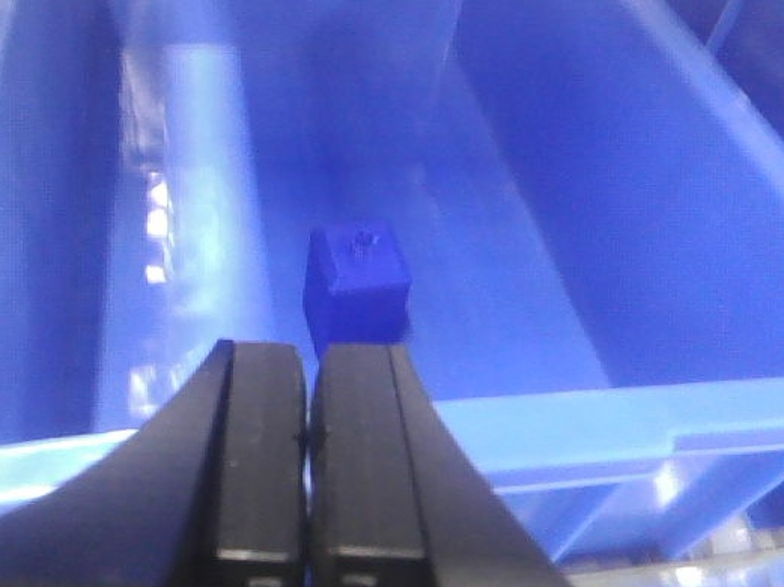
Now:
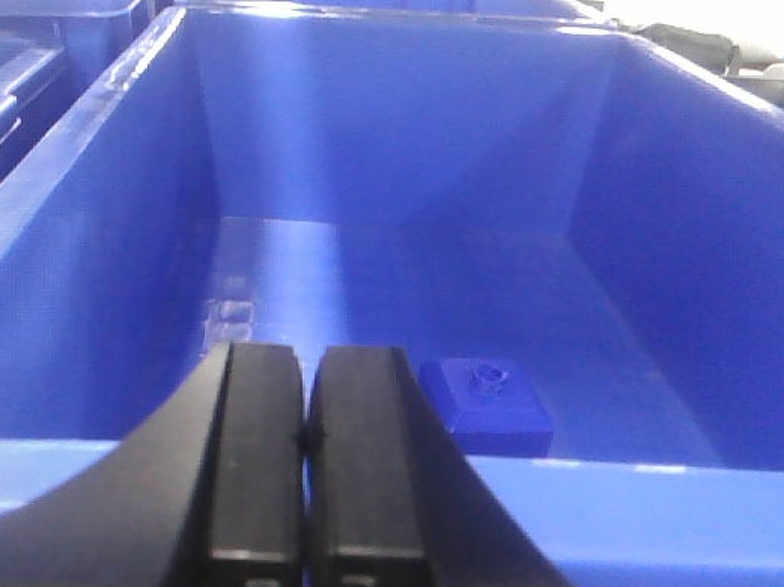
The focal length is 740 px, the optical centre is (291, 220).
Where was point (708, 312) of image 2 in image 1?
[552, 141]
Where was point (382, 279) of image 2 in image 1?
[282, 109]
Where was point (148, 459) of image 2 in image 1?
on the gripper
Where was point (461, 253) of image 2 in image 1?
[353, 73]
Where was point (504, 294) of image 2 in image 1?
[391, 115]
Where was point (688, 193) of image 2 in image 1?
[547, 30]
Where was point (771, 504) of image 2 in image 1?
[510, 425]
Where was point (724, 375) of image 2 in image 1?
[559, 195]
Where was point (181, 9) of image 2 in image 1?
out of view
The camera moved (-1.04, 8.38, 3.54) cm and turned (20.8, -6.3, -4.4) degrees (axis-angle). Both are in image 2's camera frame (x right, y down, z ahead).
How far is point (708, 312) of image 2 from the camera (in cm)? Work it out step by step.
Same point in image 1: (552, 141)
Lens distortion: small
With the camera's turn undone = (552, 141) rotated by (-20.8, 6.3, 4.4) degrees = (654, 443)
Shift in y = 443 - 312 = 131 px
Pixels from centre = 443 - 220 = 223 px
Depth = (focal length × move down - pixels from centre × move ahead) / shift = (740 × 8.38 - 223 × 3.54) / 131 = (6201.2 - 789.42) / 131 = 5411.78 / 131 = 41.3 cm
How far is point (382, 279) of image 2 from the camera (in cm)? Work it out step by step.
Same point in image 1: (282, 109)
Lens distortion: small
With the camera's turn undone = (282, 109) rotated by (-20.8, 6.3, 4.4) degrees = (363, 384)
Shift in y = 384 - 279 = 105 px
Pixels from centre = 384 - 220 = 164 px
Depth = (focal length × move down - pixels from centre × move ahead) / shift = (740 × 8.38 - 164 × 3.54) / 105 = (6201.2 - 580.56) / 105 = 5620.64 / 105 = 53.5 cm
